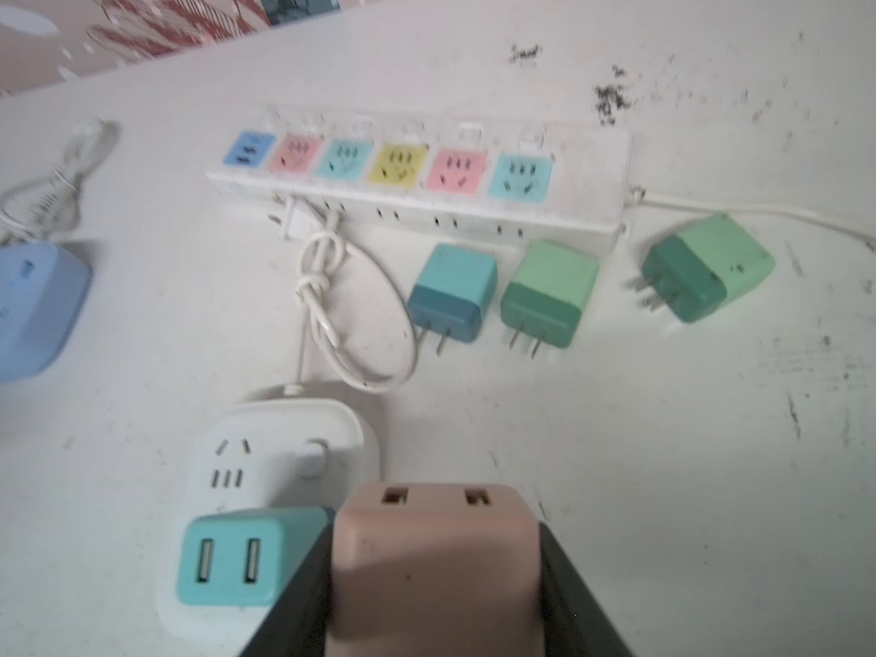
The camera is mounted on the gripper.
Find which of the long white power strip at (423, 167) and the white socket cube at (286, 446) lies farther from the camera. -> The long white power strip is farther.
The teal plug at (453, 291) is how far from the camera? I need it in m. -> Somewhere near 0.226 m.
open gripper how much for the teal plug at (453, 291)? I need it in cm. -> Roughly 4.3 cm.
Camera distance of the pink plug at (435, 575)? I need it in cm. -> The depth is 7.6 cm.
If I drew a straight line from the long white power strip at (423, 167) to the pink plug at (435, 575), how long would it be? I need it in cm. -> Somewhere around 23.6 cm.
